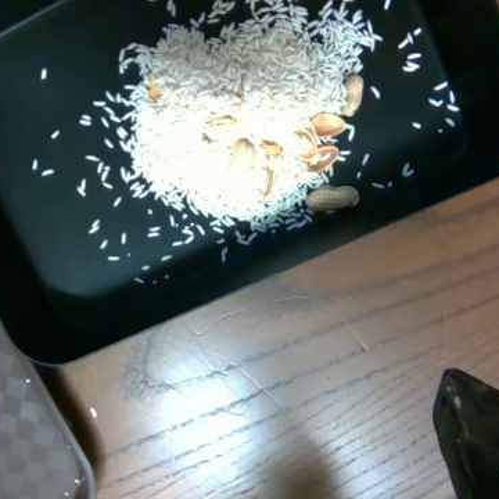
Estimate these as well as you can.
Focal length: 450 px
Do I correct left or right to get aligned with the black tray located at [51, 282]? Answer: For the black tray located at [51, 282], it's left.
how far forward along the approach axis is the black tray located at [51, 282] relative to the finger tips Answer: 16.0 cm forward.
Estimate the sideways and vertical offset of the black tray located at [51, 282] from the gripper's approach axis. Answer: You'd move 9.0 cm left and 5.7 cm down.
